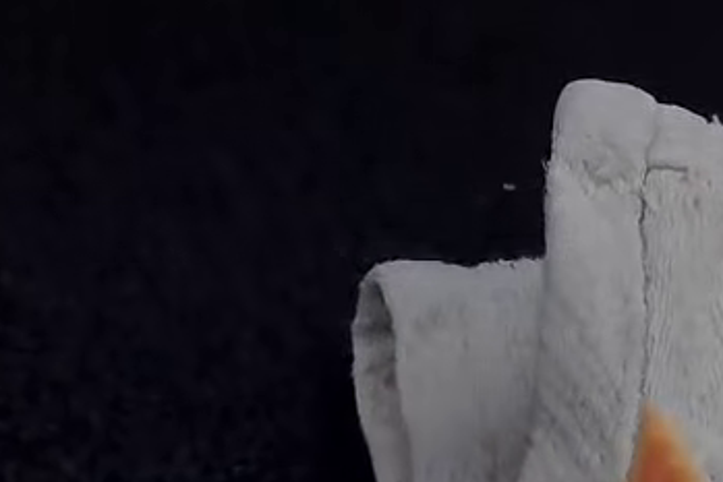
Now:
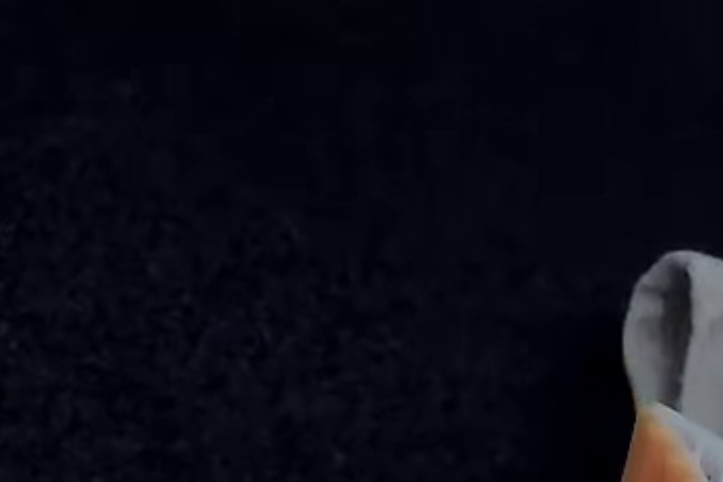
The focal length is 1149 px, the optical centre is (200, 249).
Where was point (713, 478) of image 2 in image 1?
on the gripper
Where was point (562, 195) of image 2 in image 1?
[266, 239]
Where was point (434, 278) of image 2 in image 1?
[109, 384]
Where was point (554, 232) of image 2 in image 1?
[257, 288]
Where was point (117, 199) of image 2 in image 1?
out of view
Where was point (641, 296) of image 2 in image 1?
[365, 342]
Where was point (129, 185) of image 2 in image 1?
out of view
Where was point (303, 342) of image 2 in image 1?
out of view
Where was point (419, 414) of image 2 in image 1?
out of view
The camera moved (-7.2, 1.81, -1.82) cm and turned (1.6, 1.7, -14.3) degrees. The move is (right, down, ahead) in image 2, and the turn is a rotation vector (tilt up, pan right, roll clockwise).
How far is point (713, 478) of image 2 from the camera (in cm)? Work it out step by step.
In image 1: it moves with the camera, so can't triangulate
Depth by eye ≈ 9.2 cm
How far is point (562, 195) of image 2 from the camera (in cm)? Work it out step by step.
In image 1: (266, 239)
Lens distortion: too large to triangulate
Depth by eye ≈ 23.4 cm
